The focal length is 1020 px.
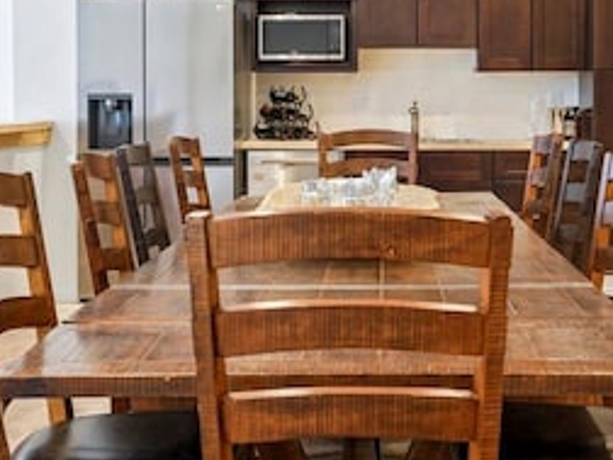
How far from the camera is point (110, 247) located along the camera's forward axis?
2812 mm

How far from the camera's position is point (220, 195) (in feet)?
19.2

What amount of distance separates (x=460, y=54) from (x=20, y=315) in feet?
15.9

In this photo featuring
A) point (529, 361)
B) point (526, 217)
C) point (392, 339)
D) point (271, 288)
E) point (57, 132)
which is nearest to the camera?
point (392, 339)

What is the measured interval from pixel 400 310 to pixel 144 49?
184 inches

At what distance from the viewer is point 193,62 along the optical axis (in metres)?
5.72

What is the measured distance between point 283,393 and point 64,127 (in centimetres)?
468

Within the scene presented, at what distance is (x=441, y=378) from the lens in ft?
5.00

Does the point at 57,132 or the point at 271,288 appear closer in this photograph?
the point at 271,288

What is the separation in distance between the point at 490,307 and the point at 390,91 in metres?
5.42

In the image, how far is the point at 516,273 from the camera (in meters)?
2.32

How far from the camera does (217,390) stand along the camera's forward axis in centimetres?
141

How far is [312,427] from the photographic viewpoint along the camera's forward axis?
55.3 inches

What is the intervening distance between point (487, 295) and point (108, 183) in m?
1.62

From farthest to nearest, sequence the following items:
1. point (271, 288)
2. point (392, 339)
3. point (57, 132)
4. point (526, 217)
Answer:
1. point (57, 132)
2. point (526, 217)
3. point (271, 288)
4. point (392, 339)

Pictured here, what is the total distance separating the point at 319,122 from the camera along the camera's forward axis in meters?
6.65

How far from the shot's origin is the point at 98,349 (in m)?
1.74

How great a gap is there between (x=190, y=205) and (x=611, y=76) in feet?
10.2

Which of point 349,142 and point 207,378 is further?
point 349,142

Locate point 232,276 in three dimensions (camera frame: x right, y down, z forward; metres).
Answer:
(-0.17, 0.10, 2.38)

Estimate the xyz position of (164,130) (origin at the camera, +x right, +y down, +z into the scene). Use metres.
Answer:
(-0.79, -0.57, 5.77)

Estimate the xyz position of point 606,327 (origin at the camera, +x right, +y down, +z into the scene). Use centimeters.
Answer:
(54, 17, 180)

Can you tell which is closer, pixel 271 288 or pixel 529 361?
pixel 529 361
